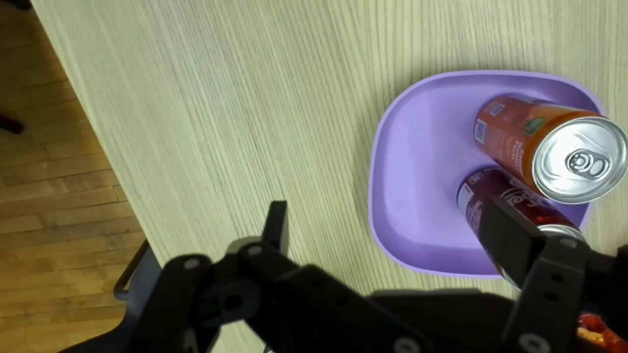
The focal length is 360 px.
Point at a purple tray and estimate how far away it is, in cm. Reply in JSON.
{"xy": [426, 156], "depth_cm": 32.5}
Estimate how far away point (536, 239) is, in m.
0.12
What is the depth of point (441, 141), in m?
0.32
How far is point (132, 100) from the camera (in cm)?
33.3
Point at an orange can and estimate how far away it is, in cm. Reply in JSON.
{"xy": [557, 143], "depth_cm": 20.7}
